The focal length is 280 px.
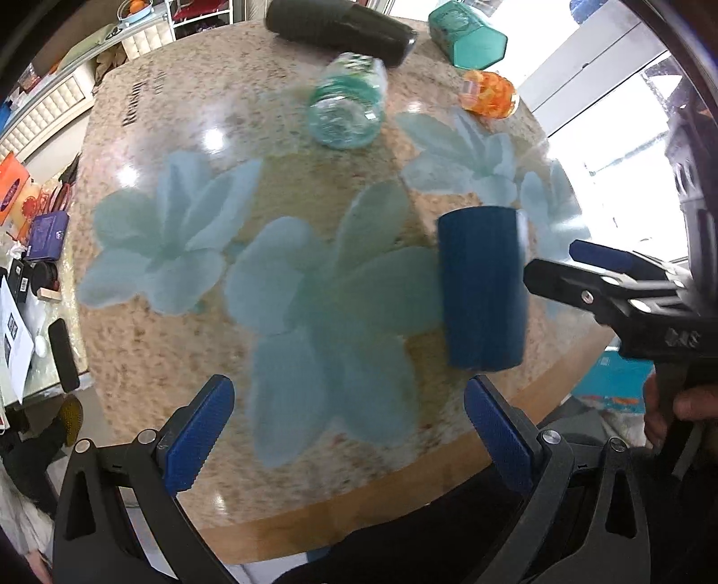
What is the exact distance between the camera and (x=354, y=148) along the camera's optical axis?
0.753 feet

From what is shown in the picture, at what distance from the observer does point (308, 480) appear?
0.19m

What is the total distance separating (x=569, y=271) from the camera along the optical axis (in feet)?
0.33

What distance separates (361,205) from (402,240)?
0.05 meters

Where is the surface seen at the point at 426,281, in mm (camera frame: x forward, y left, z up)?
(227, -62, 14)

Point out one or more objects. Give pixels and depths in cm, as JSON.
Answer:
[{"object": "cup", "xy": [483, 288], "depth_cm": 17.2}]

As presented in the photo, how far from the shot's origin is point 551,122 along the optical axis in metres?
0.50

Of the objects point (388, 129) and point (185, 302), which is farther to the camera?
point (388, 129)

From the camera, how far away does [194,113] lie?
19.9cm

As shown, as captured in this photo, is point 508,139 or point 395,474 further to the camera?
point 508,139

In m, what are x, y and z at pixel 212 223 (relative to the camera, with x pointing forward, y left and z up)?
(0.195, 0.112, 0.060)

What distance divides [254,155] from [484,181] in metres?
0.24

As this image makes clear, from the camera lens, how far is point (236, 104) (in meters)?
0.21

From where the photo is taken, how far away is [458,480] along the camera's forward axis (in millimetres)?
213

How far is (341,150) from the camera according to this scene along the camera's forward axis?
0.742 feet

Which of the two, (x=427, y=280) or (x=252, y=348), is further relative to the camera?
(x=427, y=280)

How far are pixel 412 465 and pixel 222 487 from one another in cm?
16.5

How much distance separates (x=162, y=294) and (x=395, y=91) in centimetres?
31.9
